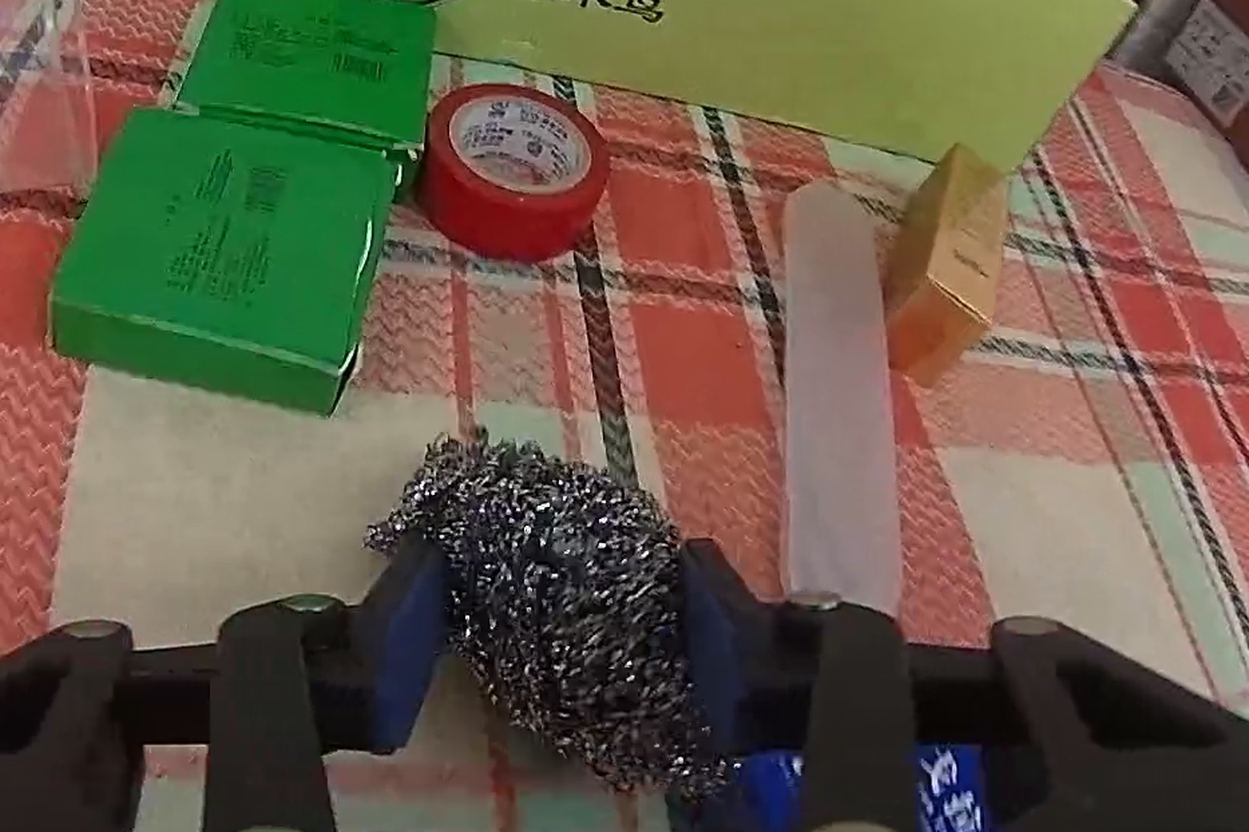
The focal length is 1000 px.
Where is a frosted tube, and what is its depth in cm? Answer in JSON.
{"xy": [829, 380], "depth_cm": 23.7}
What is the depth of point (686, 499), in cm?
20.9
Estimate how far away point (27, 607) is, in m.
0.150
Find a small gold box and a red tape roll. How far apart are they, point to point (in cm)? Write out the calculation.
Small gold box: pixel (950, 260), depth ≈ 25.3 cm
Red tape roll: pixel (518, 173), depth ≈ 23.3 cm
Difference across the image ≈ 11.6 cm
Depth difference = 25.3 - 23.3 = 2.0 cm
Distance = √(difference across the image² + depth difference²) = √(11.6² + 2.0²) = 11.8 cm
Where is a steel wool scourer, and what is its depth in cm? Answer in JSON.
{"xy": [562, 607], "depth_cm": 14.3}
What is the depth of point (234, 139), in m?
0.210
